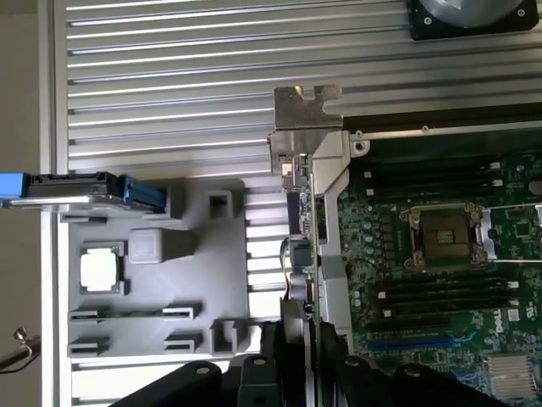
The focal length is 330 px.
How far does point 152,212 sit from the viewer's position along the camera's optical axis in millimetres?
370

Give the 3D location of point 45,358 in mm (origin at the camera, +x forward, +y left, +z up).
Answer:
(405, 276, -185)

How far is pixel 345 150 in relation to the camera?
0.248m

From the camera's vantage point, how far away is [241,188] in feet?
1.367

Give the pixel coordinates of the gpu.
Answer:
(302, 212)

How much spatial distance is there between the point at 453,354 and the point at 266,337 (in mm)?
353

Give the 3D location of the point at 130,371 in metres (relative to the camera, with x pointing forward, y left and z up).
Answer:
(0.403, 0.170, -0.201)

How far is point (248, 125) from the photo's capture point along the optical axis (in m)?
0.425

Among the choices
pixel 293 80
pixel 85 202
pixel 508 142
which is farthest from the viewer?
pixel 293 80

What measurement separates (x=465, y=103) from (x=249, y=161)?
286mm

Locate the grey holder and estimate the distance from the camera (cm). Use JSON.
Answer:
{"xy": [169, 289], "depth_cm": 40.3}

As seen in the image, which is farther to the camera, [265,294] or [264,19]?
[264,19]

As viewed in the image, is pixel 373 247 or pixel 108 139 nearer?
pixel 373 247

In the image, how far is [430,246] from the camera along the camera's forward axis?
0.385 metres

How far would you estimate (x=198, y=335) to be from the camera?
39.2cm

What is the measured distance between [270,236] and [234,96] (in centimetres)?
18.6

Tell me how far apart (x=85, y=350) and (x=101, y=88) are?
324 millimetres

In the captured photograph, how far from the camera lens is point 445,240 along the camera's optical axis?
38.6cm

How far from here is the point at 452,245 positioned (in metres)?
0.385
